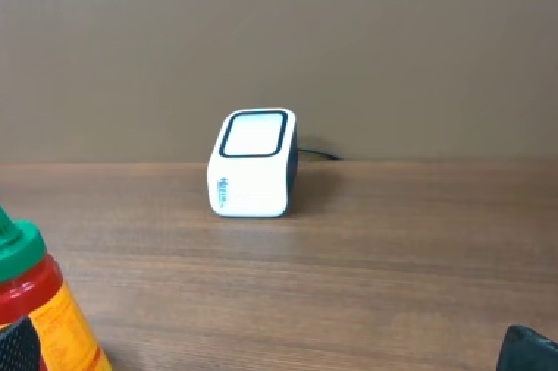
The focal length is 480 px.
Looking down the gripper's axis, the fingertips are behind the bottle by 10 cm.
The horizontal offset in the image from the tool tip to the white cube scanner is 2 cm left.
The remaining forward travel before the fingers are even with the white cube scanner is 40 cm.
